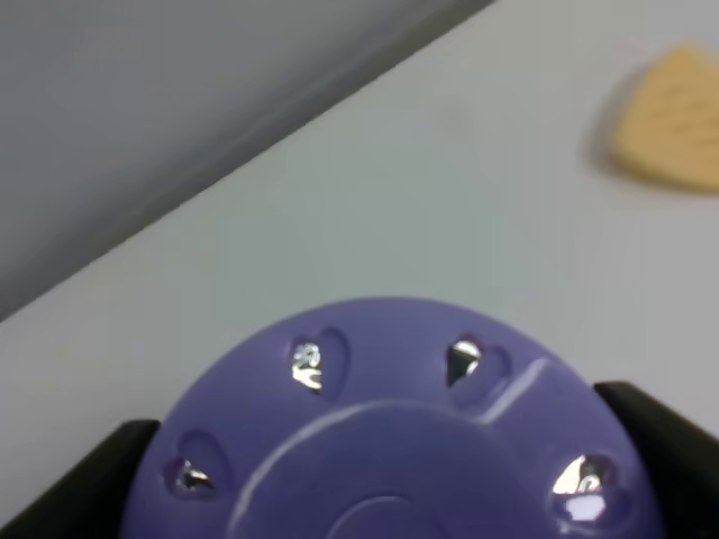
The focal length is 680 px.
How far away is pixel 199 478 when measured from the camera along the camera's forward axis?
87mm

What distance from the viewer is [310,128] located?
28.6 centimetres

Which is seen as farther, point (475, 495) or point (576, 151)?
point (576, 151)

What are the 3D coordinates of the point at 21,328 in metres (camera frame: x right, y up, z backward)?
(-0.134, -0.026, -0.275)

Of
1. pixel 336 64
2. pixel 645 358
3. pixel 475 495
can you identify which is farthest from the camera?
pixel 336 64

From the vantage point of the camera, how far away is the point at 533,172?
0.261 m

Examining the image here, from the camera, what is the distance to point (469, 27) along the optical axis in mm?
290

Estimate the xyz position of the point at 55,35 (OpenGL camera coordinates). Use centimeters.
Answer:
(-9.7, 7.3, -22.0)

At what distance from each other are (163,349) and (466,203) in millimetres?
129

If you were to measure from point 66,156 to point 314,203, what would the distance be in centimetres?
9.8

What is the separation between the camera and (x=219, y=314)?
0.264 meters

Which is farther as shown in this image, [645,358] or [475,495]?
[645,358]

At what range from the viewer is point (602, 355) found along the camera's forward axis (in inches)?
9.10

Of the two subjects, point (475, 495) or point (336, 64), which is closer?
point (475, 495)

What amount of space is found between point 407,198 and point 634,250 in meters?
0.084

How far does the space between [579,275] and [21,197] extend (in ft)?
0.704

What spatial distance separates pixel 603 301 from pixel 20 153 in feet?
0.710

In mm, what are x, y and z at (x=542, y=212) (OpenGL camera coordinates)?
(68, 19, -254)

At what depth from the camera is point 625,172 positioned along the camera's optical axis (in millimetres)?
253

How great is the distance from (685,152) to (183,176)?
20.1cm

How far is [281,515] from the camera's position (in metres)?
0.082

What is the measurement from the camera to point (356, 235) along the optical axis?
0.868 feet

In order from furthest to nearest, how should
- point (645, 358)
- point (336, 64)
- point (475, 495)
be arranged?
point (336, 64) > point (645, 358) > point (475, 495)
